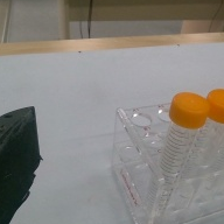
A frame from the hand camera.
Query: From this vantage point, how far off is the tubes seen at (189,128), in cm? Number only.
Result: 13.7
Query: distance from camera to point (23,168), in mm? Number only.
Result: 81
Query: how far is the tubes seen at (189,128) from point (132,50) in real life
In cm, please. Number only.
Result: 35.6
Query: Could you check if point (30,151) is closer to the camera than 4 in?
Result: yes
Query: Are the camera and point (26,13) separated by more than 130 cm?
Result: yes
